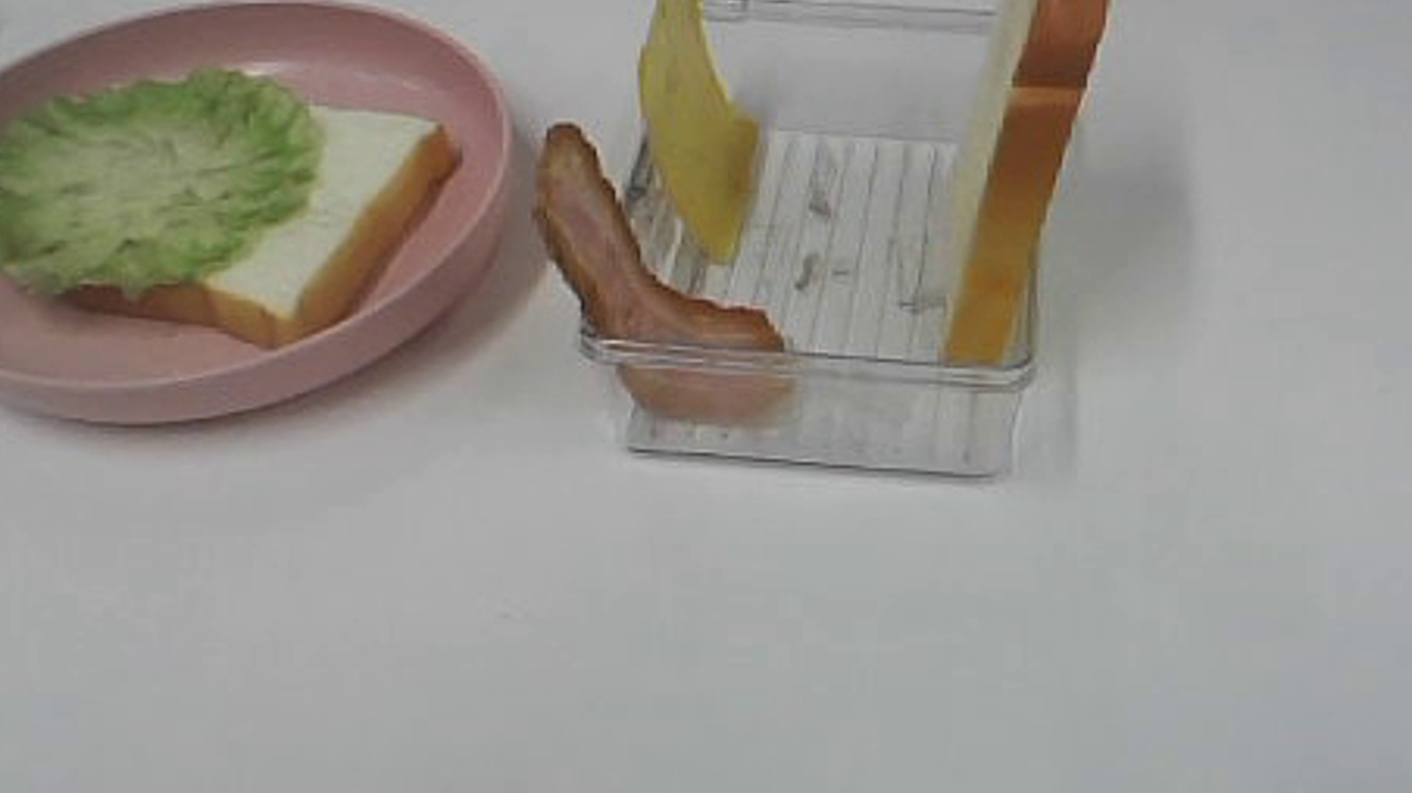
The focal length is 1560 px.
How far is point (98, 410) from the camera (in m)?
0.47
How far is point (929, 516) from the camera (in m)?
0.46
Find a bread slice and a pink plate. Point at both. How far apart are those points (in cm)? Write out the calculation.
Bread slice: at (298, 282), depth ≈ 49.1 cm
Pink plate: at (42, 354), depth ≈ 49.4 cm
Offset across the image ≈ 8.4 cm
Depth offset = 49.4 - 49.1 = 0.3 cm
Distance = sqrt(offset across the image^2 + depth offset^2) = sqrt(8.4^2 + 0.3^2) = 8.4 cm
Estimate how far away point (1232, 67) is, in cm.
61.0
